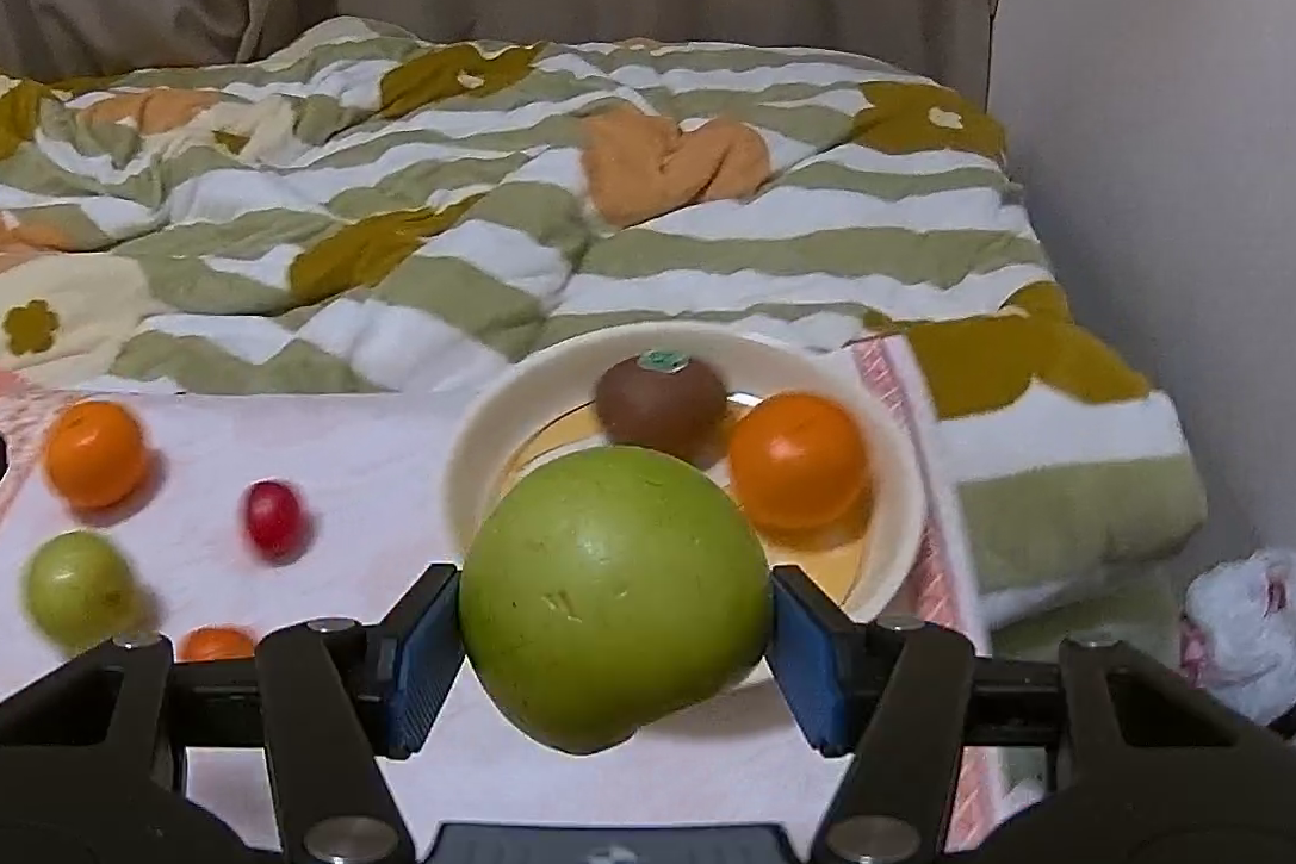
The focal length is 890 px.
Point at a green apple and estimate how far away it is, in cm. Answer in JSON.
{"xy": [612, 598], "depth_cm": 11.5}
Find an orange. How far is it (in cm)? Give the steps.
Location: (798, 453)
Endpoints: (730, 472), (866, 452)
Apparent size = sqrt((866 - 730)^2 + (472 - 452)^2) = 137 px
Real size ≈ 5.5 cm
Distance = focal length * real size / apparent size = 890 * 5.5 / 137 = 35.7 cm
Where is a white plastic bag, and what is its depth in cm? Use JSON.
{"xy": [1254, 615], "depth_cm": 58.4}
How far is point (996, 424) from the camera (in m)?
0.54
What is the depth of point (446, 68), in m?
1.23
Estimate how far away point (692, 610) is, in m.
0.12
